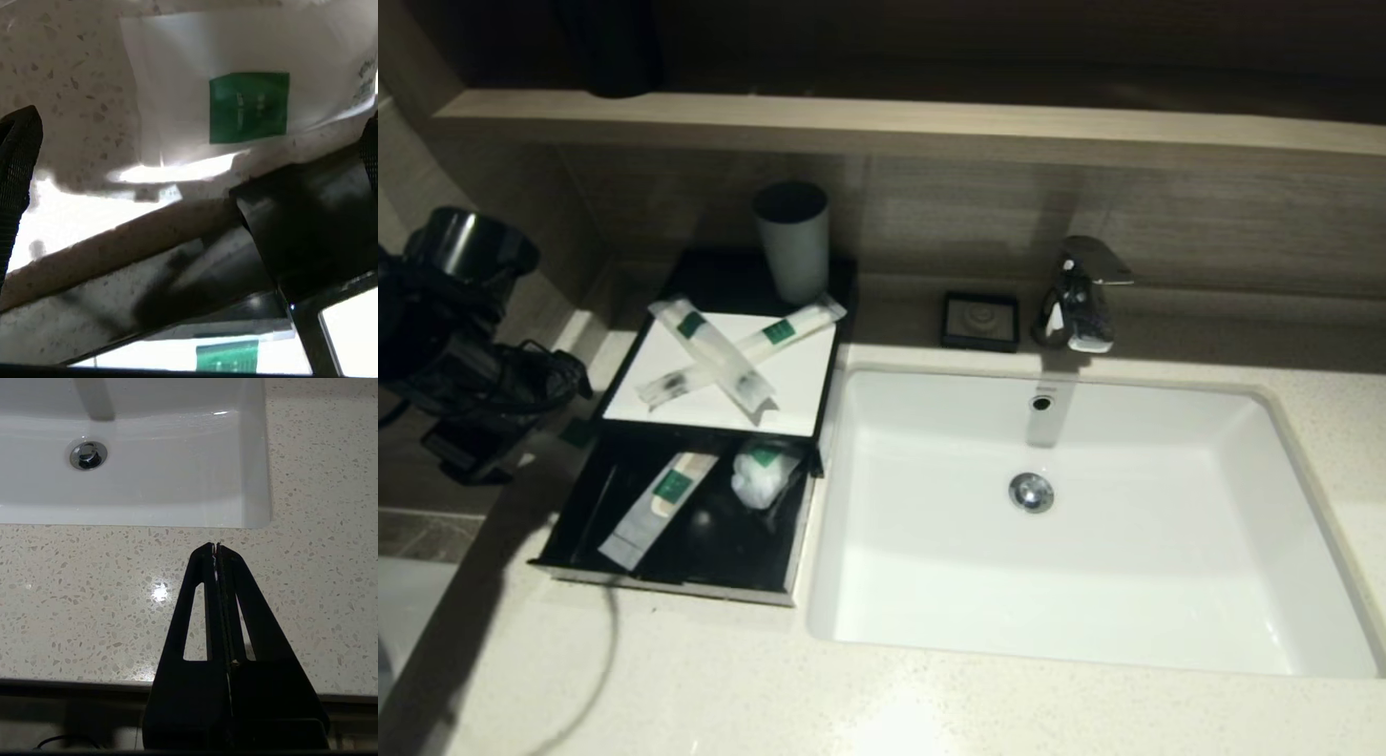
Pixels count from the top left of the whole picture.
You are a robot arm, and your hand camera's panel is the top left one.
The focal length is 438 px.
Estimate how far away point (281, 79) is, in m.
0.143
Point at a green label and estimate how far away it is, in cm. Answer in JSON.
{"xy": [249, 96], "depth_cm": 14.6}
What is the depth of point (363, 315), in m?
0.134
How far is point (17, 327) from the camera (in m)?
0.182
